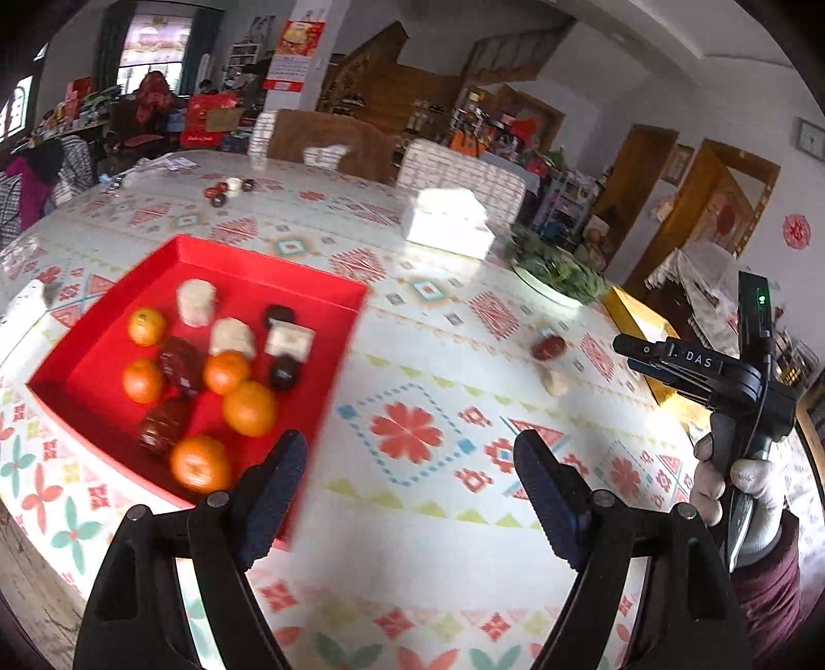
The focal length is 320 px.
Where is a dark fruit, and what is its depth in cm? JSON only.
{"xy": [284, 370], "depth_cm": 21.1}
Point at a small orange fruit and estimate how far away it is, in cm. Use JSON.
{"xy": [147, 324], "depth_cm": 18.7}
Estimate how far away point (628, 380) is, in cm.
41.1
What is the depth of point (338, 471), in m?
0.196
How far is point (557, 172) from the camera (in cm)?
337.2
